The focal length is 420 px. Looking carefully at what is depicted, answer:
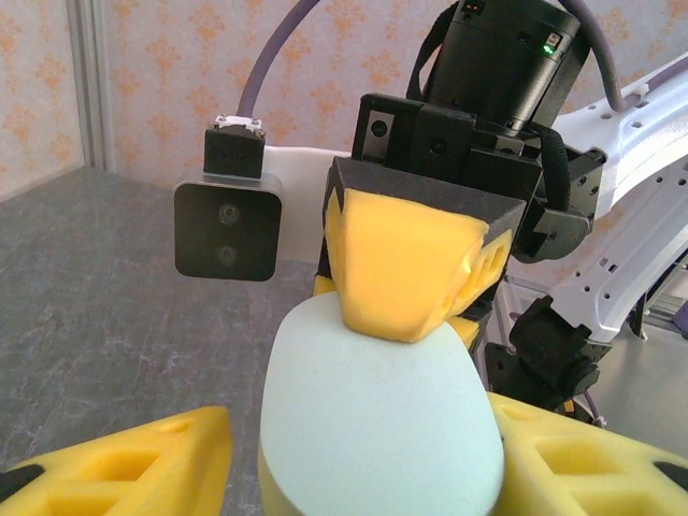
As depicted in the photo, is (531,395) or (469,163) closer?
(469,163)

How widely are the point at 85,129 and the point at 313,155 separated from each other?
0.760m

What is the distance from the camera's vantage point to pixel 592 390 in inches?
22.49

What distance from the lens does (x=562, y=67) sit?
0.654 ft

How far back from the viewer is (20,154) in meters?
0.651

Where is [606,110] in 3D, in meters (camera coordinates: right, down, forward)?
(0.173, -0.096, 0.270)

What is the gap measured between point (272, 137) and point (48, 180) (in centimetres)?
38.1

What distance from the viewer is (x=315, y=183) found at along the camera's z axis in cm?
17.5

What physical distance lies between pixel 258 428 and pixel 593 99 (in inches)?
24.67

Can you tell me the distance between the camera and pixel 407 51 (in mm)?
626

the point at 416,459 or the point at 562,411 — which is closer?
the point at 416,459

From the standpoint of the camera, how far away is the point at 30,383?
399 millimetres

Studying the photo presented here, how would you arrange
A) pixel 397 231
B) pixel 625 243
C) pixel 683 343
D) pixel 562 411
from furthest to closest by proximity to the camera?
pixel 683 343, pixel 562 411, pixel 625 243, pixel 397 231

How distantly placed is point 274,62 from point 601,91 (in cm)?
48.9

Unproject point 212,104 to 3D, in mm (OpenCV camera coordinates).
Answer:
(-217, -265, 724)

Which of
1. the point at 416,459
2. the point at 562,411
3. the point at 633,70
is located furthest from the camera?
the point at 633,70

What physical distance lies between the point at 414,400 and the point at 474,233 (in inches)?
1.62

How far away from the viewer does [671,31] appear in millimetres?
561

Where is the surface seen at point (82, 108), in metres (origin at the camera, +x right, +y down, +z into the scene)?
(-0.451, -0.266, 0.737)

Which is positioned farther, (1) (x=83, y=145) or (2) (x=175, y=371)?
(1) (x=83, y=145)

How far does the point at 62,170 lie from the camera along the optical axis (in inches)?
28.99

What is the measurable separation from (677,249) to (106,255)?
2.137ft

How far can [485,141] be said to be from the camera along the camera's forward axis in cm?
14.8
